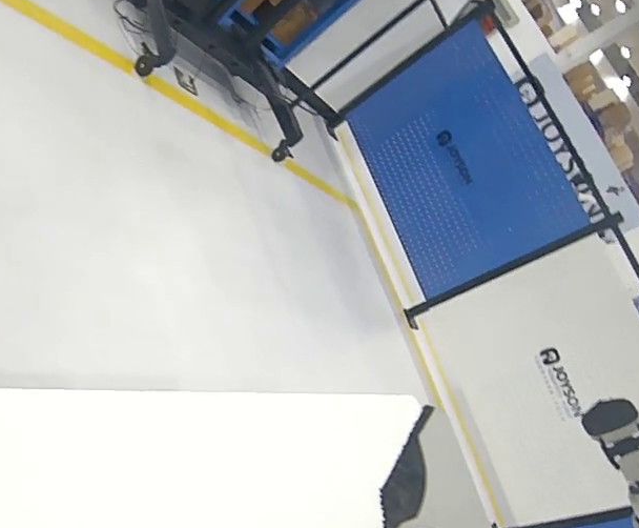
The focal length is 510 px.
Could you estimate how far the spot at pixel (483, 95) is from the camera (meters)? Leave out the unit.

3.73

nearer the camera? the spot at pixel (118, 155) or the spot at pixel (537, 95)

spot at pixel (118, 155)

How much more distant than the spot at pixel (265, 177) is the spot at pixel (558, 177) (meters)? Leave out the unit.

0.77

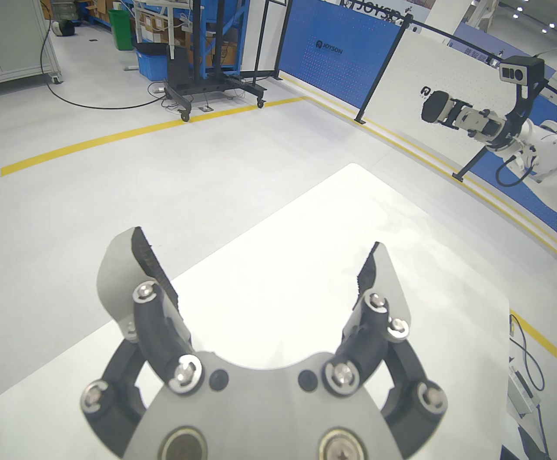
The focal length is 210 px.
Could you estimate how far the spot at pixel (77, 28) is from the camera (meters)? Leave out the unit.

3.23

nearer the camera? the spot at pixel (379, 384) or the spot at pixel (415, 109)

spot at pixel (379, 384)

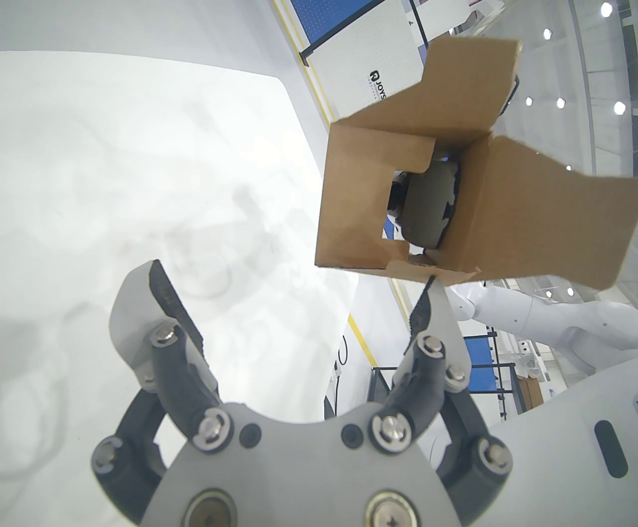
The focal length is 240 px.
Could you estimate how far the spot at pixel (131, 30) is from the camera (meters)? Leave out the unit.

0.89

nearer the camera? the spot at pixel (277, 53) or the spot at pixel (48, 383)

spot at pixel (48, 383)

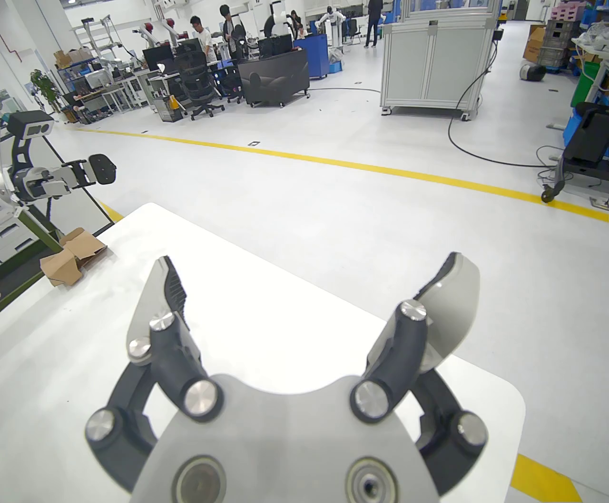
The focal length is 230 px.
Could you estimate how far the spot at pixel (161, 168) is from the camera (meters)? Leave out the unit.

2.43

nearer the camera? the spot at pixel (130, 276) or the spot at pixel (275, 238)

spot at pixel (130, 276)

